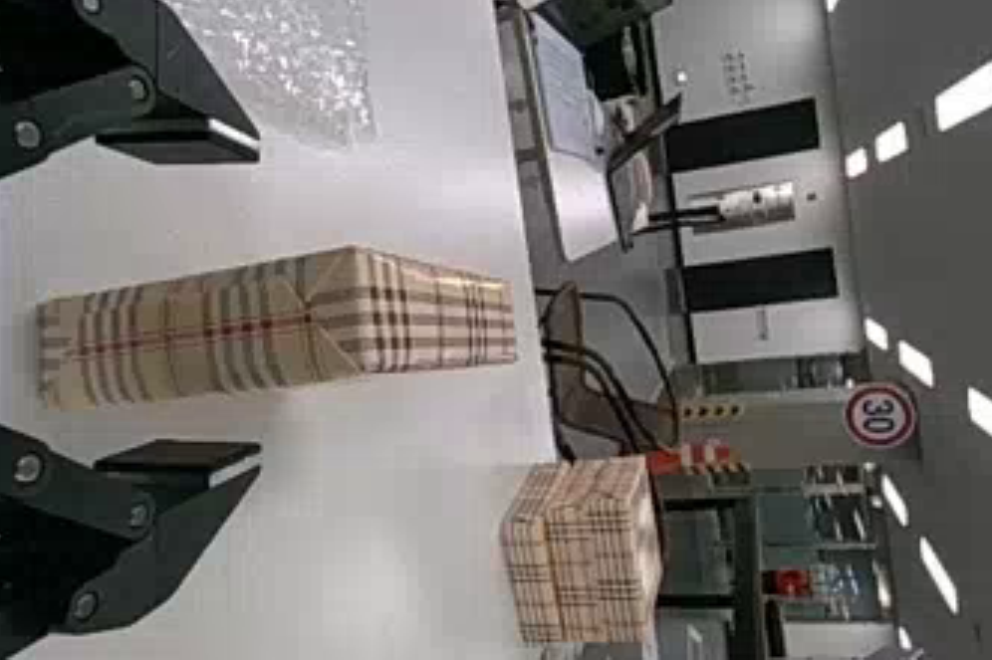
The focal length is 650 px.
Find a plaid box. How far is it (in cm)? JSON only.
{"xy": [342, 312], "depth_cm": 14.6}
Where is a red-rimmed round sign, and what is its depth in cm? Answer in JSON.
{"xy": [879, 407], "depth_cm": 435.7}
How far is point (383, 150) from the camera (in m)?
0.38
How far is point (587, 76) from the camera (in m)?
1.54
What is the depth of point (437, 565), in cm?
37.7
